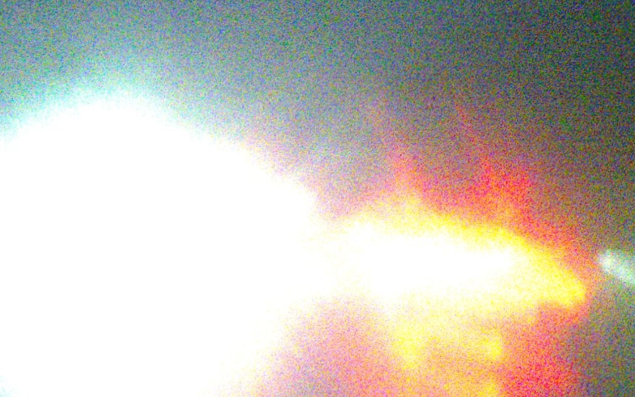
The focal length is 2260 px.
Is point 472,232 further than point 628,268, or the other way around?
point 472,232

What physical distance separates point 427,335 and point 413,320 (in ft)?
1.06

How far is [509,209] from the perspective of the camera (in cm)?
3500

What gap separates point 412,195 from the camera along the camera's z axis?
3486 centimetres

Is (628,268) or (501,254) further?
(501,254)

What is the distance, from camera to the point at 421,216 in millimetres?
35077

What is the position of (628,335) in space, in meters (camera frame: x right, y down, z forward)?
(4.51, 1.98, 32.83)

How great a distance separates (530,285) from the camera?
115 ft

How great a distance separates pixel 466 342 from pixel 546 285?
4.97ft

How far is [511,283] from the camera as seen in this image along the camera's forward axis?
3498 cm

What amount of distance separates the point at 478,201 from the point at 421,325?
2.11 meters

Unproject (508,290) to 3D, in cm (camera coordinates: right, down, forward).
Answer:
(295, 141, 3500)

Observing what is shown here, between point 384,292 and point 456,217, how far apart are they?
1.60 m

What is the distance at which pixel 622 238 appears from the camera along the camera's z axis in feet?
108

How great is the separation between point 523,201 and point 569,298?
1629 millimetres

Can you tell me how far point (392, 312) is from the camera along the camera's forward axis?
34.9 meters

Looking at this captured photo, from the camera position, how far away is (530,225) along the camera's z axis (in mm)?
34993

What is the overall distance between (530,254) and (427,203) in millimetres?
1787

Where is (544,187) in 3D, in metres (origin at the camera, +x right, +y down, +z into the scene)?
(3.51, -0.16, 35.01)

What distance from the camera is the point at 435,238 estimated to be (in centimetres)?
3502
